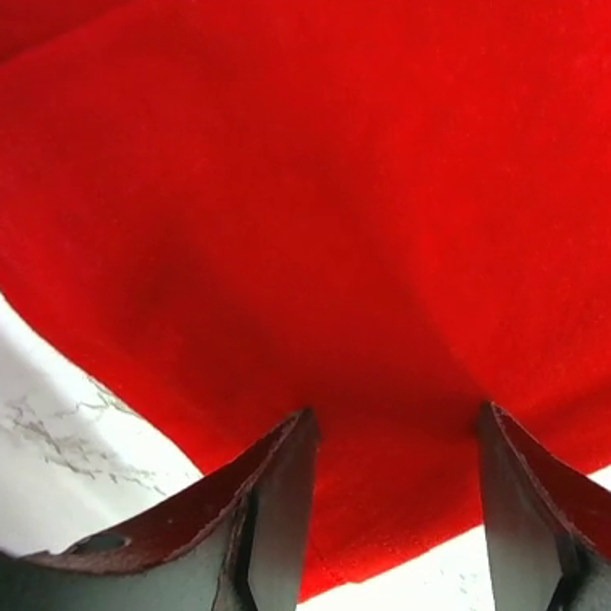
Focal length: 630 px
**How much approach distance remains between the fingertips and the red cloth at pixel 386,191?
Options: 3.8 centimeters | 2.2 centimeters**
2.2 centimeters

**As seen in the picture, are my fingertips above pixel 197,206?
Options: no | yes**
no

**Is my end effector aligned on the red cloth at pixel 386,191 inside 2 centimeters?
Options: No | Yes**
No

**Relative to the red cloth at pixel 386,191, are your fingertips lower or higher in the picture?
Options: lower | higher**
lower

